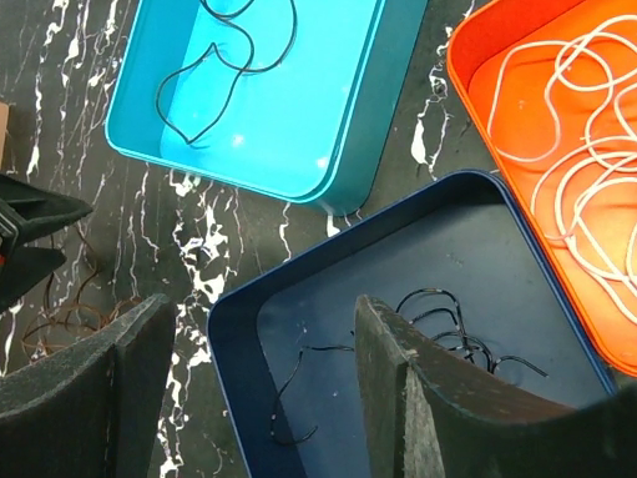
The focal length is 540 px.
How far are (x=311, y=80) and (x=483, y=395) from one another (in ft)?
1.043

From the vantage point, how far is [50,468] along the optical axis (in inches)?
2.71

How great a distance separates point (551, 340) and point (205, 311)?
0.228m

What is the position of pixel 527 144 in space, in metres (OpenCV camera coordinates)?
(0.113, -0.051, 0.299)

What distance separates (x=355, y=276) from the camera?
33.5cm

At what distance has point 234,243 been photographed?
38.3 centimetres

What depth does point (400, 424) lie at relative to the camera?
0.299 feet

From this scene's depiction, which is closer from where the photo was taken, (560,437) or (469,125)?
(560,437)

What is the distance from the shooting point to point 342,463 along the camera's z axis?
0.326m

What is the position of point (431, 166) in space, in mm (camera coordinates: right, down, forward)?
(67, -43, 326)

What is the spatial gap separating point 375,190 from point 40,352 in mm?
334

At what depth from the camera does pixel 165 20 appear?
0.392 m

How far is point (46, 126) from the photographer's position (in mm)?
493

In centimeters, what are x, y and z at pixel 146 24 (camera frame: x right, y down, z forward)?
(-12.3, -15.3, 37.9)

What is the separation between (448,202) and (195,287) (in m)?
0.193

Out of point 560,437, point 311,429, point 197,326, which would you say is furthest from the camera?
point 197,326

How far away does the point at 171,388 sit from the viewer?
39.4cm

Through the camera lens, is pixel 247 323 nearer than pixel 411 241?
No

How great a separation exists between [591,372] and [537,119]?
13.4 centimetres

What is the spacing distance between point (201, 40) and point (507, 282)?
0.288 metres

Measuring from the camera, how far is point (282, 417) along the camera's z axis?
1.122 ft

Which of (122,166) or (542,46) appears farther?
(122,166)

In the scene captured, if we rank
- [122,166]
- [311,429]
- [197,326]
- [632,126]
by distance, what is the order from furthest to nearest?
1. [122,166]
2. [197,326]
3. [311,429]
4. [632,126]
